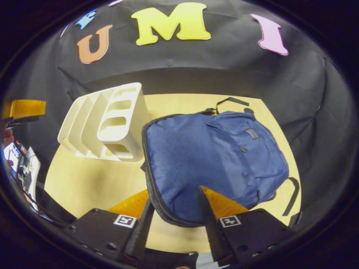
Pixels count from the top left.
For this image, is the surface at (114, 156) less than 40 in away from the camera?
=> Yes.
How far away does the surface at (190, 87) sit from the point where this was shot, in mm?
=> 654 mm.
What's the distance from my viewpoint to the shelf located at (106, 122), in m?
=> 0.337 m.
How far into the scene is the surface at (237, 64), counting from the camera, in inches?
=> 18.5 in.
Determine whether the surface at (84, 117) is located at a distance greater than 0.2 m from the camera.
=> Yes.
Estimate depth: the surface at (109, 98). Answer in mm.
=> 423 mm.
